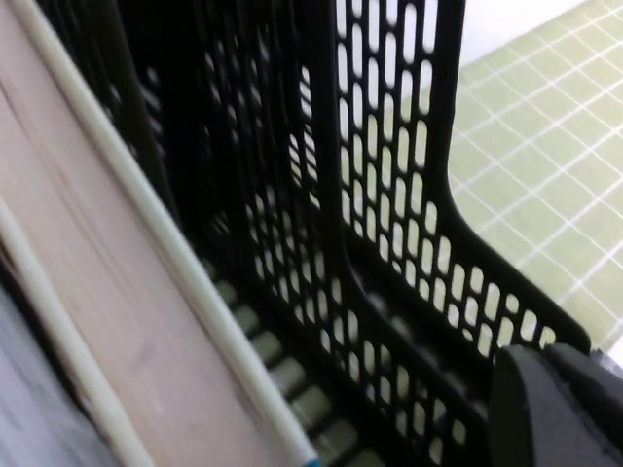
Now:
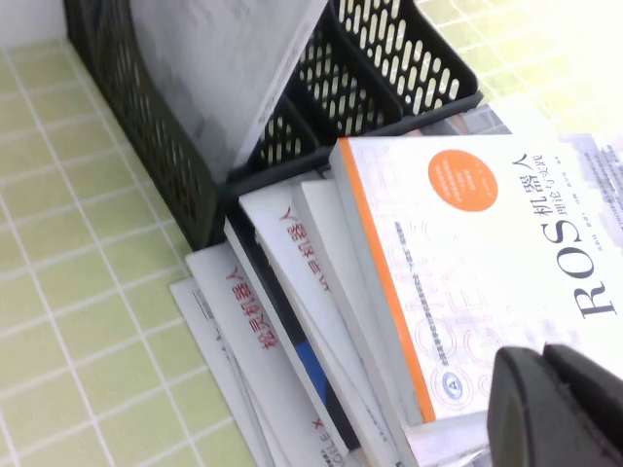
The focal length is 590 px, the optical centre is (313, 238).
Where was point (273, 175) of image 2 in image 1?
out of view
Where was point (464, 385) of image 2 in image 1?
out of view
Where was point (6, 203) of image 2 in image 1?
out of view
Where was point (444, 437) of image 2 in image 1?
out of view
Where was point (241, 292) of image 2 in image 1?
out of view
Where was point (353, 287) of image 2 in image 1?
out of view
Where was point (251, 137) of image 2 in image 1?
out of view
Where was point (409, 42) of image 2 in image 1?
[458, 266]
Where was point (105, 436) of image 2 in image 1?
out of view
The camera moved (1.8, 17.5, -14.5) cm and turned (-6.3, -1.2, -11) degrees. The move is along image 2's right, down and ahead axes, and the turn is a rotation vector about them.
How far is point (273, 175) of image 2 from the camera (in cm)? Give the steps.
Same point in image 1: out of view, so can't triangulate
Estimated depth ≈ 40.9 cm
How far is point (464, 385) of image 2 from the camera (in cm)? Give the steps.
Same point in image 1: out of view, so can't triangulate
Estimated depth ≈ 32.5 cm
